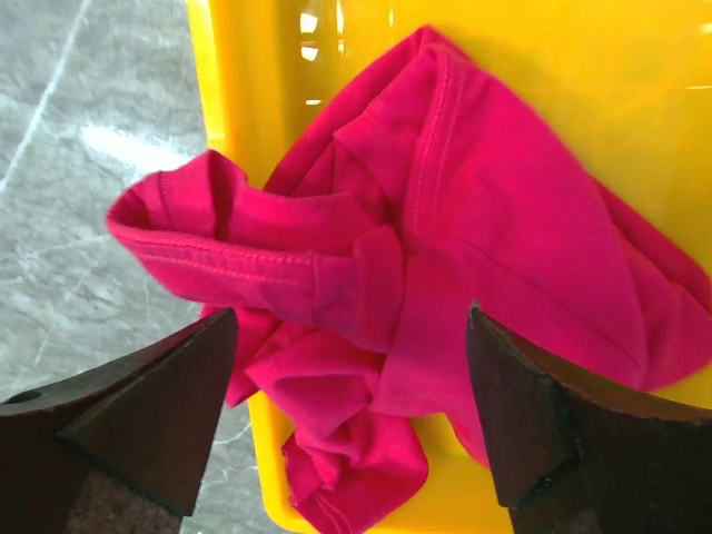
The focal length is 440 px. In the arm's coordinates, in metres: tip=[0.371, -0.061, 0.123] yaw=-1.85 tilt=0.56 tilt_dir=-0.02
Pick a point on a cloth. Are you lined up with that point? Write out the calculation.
Cloth: pixel (426, 197)
Where the gripper would land: (351, 313)
Error right in the picture ≈ 0.023 m
Error up in the picture ≈ 0.031 m
Picture right, in the arm's axes = (cos(yaw), sin(yaw)) = (cos(-1.85), sin(-1.85)) = (-0.276, -0.961)
Picture up, in the arm's axes = (-sin(yaw), cos(yaw)) = (0.961, -0.276)
Move = error right * picture right + error up * picture up = 0.023 * (-0.276, -0.961) + 0.031 * (0.961, -0.276) = (0.023, -0.031) m
New position = tip + move = (0.371, -0.061) + (0.023, -0.031) = (0.394, -0.092) m
Length of the move = sqrt(0.023^2 + (-0.031)^2) = 0.039 m
Lined up (within 0.02 m)? 0.039 >= 0.02, so no
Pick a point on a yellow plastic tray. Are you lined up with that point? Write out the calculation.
Yellow plastic tray: pixel (614, 71)
Where the gripper would land: (351, 313)
Error right in the picture ≈ 0.107 m
Error up in the picture ≈ 0.085 m
Picture right, in the arm's axes = (cos(yaw), sin(yaw)) = (cos(-1.85), sin(-1.85)) = (-0.276, -0.961)
Picture up, in the arm's axes = (-sin(yaw), cos(yaw)) = (0.961, -0.276)
Move = error right * picture right + error up * picture up = 0.107 * (-0.276, -0.961) + 0.085 * (0.961, -0.276) = (0.052, -0.126) m
New position = tip + move = (0.371, -0.061) + (0.052, -0.126) = (0.423, -0.187) m
Length of the move = sqrt(0.052^2 + (-0.126)^2) = 0.136 m
Lined up (within 0.02 m)? 0.136 >= 0.02, so no
